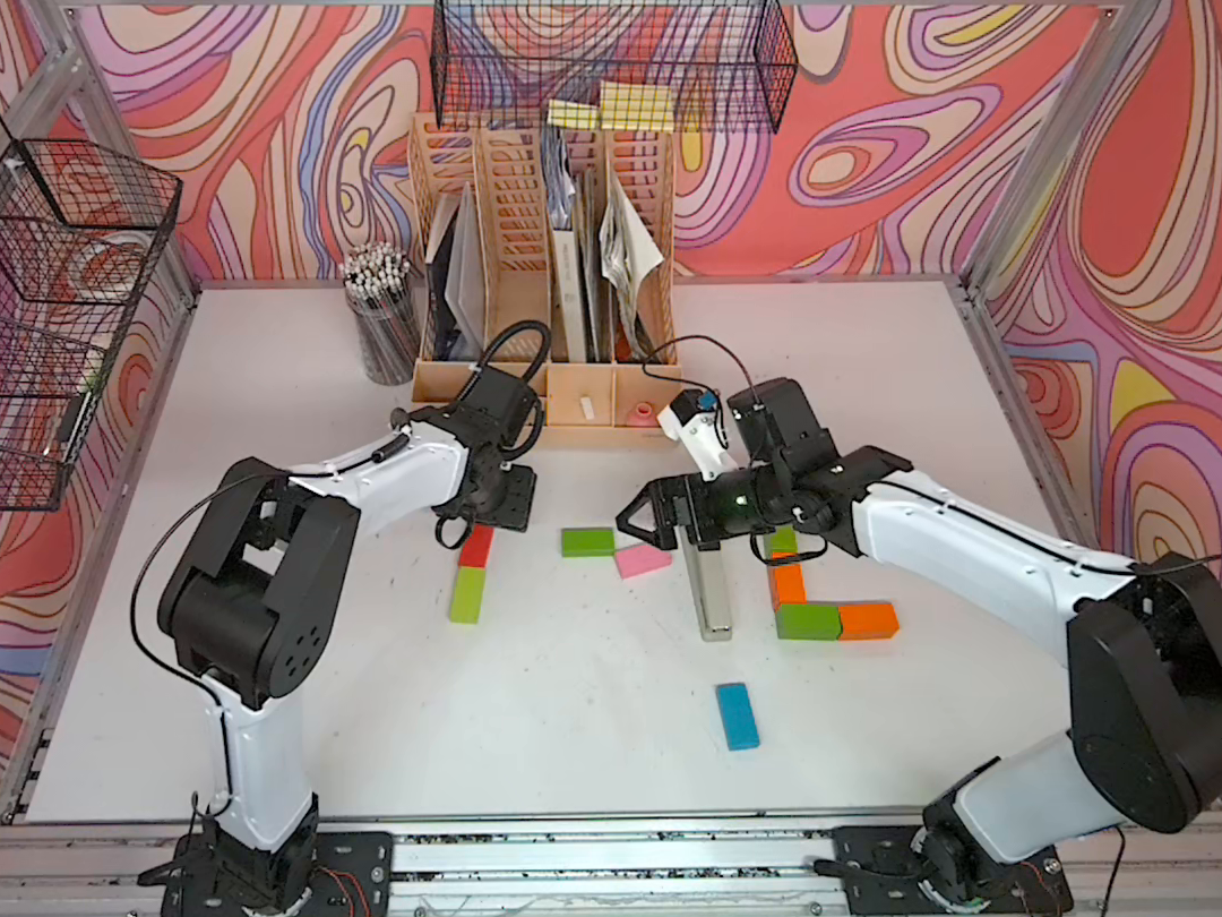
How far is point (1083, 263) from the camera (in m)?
1.04
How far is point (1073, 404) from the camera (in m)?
1.06
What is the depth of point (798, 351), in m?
1.16
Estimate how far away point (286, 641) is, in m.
0.50
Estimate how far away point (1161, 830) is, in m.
0.45
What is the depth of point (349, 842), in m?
0.76
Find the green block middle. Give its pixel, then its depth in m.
(576, 540), 0.959 m
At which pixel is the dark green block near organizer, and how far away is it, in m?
(794, 623), 0.902 m
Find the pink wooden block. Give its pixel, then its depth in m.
(633, 563), 0.940 m
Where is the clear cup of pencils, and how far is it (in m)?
(381, 286), 0.975 m
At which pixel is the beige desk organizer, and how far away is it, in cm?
(553, 253), 87.6 cm
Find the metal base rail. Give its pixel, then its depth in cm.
(683, 894), 74.4 cm
